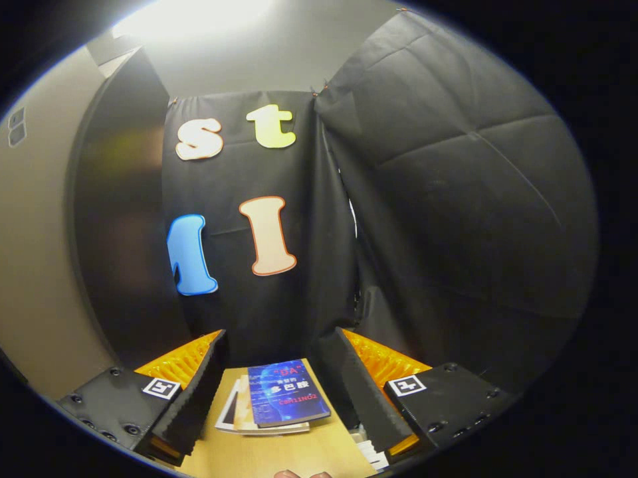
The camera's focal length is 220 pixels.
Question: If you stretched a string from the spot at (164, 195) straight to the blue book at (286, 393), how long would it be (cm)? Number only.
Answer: 80

